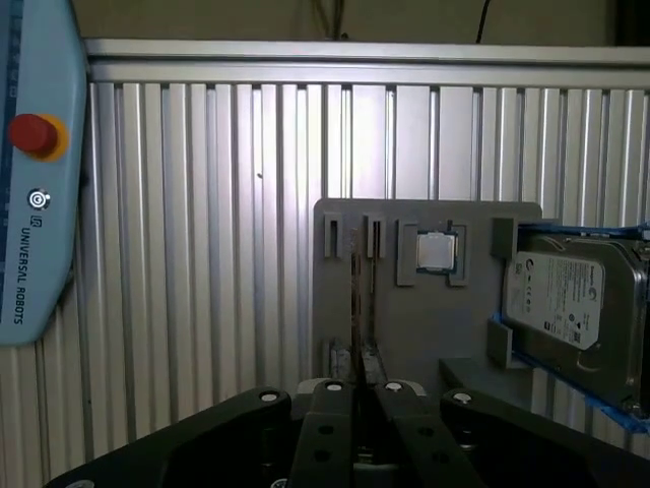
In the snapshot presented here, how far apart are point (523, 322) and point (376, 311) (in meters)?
0.119

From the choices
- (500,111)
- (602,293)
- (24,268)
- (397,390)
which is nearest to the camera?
(397,390)

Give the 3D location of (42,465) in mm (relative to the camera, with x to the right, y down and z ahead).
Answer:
(-264, 201, 370)

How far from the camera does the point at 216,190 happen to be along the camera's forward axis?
0.355 meters

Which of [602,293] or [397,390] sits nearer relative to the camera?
[397,390]

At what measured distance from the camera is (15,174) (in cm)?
31.8

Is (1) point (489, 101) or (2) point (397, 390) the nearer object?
(2) point (397, 390)

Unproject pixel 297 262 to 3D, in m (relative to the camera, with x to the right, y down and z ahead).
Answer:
(-0.026, 0.013, 0.360)

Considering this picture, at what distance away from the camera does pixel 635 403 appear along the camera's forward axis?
0.218 m

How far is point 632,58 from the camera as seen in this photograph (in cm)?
35.2

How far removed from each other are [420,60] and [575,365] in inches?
10.59

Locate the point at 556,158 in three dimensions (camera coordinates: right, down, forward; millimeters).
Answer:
(208, -82, 359)

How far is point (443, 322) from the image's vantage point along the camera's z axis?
0.359 meters

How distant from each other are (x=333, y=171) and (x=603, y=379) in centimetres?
24.7

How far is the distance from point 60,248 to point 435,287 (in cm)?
31.8

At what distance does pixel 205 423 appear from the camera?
0.322 ft

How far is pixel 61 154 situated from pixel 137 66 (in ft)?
0.326

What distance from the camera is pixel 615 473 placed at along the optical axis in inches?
2.95

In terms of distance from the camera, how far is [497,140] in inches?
14.07

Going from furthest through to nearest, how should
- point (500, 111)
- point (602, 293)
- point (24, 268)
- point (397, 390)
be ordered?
point (500, 111)
point (24, 268)
point (602, 293)
point (397, 390)

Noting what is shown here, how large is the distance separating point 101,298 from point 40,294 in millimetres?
47

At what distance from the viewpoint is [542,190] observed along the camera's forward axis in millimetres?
361
